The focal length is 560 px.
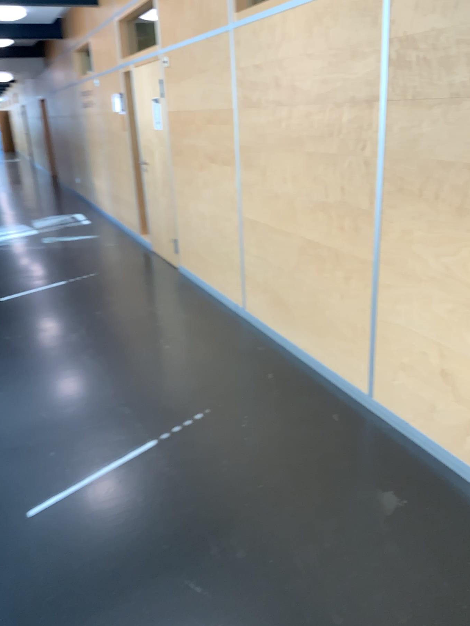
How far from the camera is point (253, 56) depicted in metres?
3.38

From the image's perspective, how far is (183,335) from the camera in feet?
13.3

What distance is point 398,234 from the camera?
8.08ft

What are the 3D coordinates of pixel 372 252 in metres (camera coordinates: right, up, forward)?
(0.65, 0.29, 2.65)

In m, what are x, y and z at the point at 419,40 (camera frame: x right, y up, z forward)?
(0.71, 1.05, 2.15)

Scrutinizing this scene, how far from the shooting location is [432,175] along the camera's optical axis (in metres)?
2.22

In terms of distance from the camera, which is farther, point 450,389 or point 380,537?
point 450,389

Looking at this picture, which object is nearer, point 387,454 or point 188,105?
point 387,454

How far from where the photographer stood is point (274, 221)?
351cm

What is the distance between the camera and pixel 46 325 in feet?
14.2

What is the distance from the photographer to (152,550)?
2.09 meters

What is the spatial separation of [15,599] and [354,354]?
1907 mm

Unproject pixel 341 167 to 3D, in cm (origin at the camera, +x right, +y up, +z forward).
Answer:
(53, 72, 276)

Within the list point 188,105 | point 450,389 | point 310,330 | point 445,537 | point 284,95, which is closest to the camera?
point 445,537

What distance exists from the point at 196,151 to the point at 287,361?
195 centimetres

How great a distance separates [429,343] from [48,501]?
69.8 inches

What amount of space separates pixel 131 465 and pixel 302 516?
33.4 inches

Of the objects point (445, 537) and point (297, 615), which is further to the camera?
point (445, 537)

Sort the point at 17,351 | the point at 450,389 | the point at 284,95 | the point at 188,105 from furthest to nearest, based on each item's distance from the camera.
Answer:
the point at 188,105, the point at 17,351, the point at 284,95, the point at 450,389

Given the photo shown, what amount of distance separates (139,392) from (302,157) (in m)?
1.64

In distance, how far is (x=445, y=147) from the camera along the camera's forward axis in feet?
7.02

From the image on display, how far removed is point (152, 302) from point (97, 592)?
3.05m

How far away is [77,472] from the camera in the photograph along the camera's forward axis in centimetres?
256
